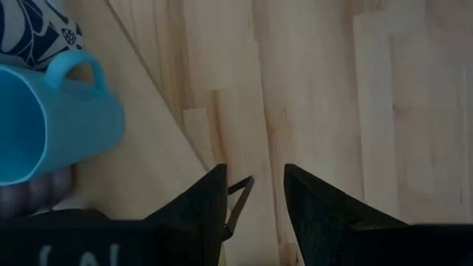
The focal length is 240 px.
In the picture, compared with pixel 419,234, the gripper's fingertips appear higher.
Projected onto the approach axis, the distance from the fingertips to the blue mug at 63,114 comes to 7.3 centimetres.
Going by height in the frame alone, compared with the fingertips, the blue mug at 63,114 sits higher.
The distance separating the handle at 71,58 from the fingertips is 16.3 centimetres.
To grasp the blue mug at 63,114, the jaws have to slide left.
